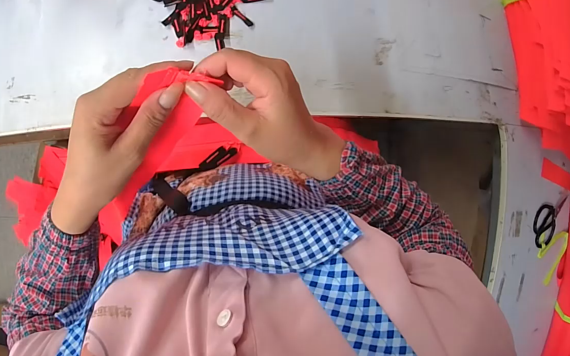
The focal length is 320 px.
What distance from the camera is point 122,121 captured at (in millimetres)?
207

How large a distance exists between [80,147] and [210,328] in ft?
0.514

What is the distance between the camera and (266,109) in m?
0.228

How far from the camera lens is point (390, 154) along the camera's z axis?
3.581 feet

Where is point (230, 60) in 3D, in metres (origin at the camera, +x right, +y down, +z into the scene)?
(-0.035, -0.083, 0.210)

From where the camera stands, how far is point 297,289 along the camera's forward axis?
8.04 inches

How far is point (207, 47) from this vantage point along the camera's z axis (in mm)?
450

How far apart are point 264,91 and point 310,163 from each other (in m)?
0.082

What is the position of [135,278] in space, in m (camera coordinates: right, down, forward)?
(-0.099, 0.069, 0.188)

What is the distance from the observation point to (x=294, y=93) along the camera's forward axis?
23.5cm

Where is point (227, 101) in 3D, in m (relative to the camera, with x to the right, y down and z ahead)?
(-0.040, -0.054, 0.218)

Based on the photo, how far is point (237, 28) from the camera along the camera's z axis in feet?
1.503

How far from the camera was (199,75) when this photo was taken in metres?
0.211

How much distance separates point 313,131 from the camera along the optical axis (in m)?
0.265
